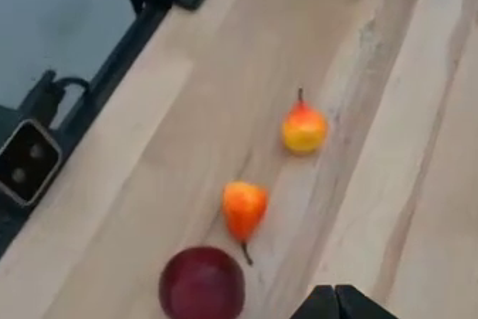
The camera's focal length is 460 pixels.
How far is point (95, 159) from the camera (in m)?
0.314
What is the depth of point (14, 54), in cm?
137.4
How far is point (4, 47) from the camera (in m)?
1.385
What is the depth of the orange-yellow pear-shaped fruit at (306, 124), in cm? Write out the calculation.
Physical size: about 3.2 cm
Opposite edges: (293, 152), (314, 109)
Size in the image = sqrt((314 - 293)^2 + (152 - 109)^2) = 48 px
Depth = focal length * physical size / size in the image = 460 * 3.2 / 48 = 30.7 cm
